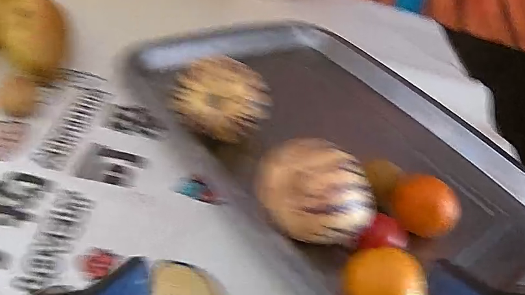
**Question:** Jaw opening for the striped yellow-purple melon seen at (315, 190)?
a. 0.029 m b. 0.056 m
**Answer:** b

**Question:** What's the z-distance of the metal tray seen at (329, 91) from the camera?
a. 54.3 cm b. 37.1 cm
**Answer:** b

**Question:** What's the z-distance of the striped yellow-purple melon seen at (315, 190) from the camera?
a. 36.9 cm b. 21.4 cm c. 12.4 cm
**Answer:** b

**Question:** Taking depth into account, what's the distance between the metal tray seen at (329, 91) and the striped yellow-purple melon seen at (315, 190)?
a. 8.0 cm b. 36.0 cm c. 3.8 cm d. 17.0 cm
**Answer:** d

